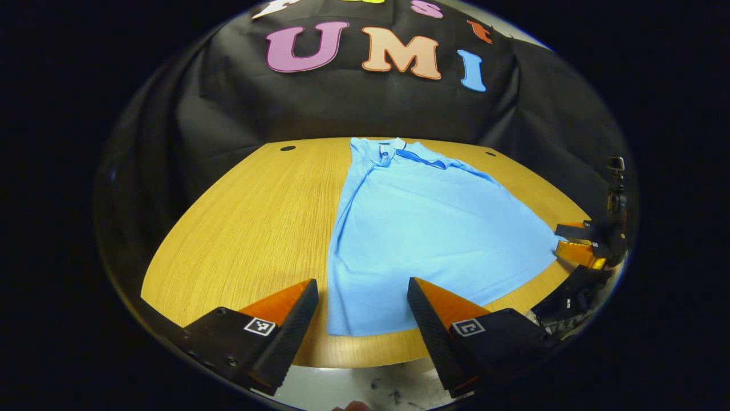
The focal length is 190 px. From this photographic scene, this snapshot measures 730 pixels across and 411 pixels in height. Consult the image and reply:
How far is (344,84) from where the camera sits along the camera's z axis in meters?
0.511

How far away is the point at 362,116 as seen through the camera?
60.9 centimetres

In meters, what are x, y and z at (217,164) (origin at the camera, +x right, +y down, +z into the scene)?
(-0.604, -0.209, 0.546)

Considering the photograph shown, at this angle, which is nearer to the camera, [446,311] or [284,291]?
[446,311]

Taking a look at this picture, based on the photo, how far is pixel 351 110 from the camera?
58.7 cm

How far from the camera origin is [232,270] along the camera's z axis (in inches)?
6.22

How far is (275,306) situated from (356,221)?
166mm

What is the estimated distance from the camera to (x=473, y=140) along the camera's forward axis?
0.721m

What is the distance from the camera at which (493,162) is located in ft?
1.720

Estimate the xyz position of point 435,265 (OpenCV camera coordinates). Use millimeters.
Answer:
(78, 71, 183)

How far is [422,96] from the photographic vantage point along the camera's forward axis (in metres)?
0.569

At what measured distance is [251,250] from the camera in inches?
7.43

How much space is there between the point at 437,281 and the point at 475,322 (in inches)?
4.09

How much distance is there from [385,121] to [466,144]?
0.402 metres

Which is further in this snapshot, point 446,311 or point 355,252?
point 355,252

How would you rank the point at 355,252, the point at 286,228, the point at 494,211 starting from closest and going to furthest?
the point at 355,252 → the point at 286,228 → the point at 494,211

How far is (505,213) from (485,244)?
0.120 m

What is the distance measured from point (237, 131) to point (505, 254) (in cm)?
87.1

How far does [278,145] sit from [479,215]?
2.182 feet

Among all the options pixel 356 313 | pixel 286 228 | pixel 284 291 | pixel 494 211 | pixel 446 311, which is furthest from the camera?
pixel 494 211

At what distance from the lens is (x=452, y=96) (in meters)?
0.570

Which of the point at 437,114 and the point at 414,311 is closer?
the point at 414,311

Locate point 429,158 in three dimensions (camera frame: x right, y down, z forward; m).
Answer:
(0.179, -0.158, 0.464)
